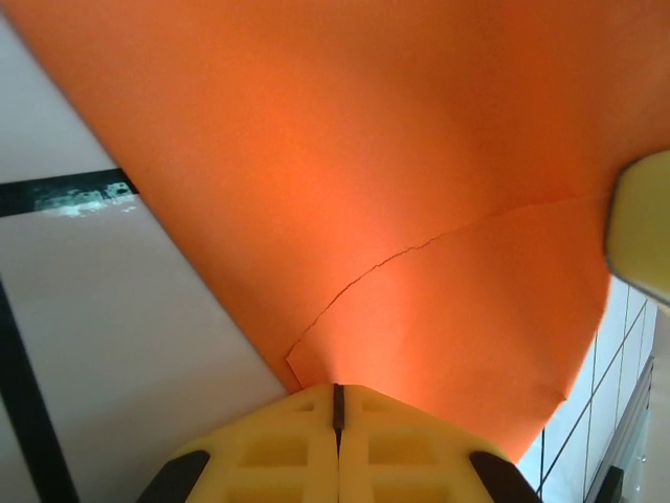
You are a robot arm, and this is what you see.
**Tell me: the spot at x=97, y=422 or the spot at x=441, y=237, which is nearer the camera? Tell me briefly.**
Looks like the spot at x=97, y=422.

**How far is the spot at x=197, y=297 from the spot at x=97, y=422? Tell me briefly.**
Roughly 23 mm in a straight line.

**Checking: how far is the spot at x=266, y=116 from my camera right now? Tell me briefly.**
Close to 73 mm.

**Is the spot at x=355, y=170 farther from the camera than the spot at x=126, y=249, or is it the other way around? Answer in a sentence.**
The spot at x=355, y=170 sits farther back.

